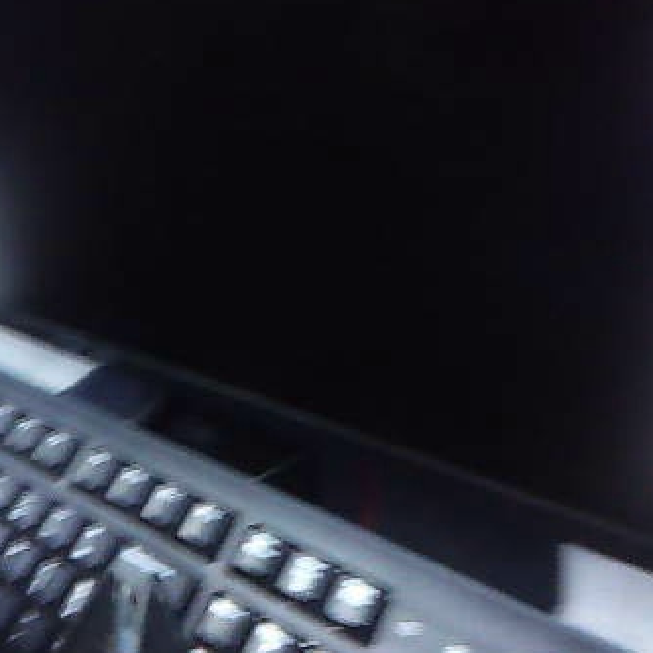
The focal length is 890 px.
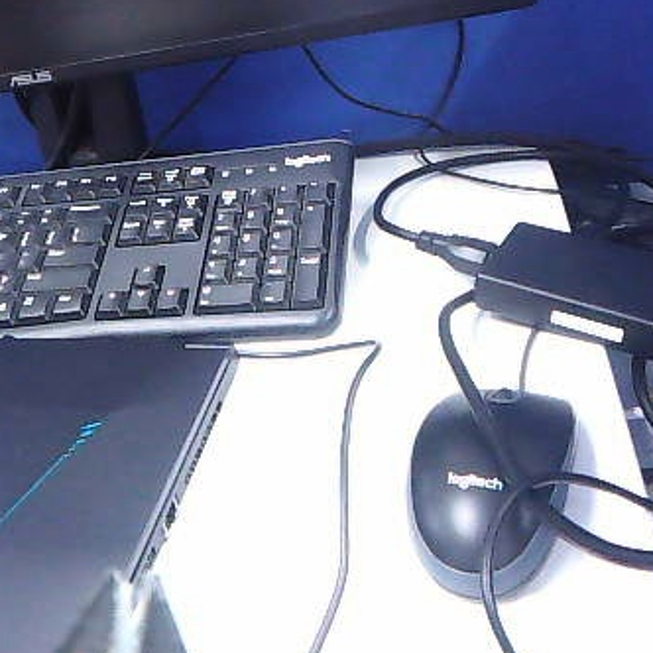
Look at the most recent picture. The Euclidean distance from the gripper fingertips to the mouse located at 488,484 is 0.266 metres.
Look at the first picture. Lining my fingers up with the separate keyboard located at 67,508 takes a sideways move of 0.055 metres left.
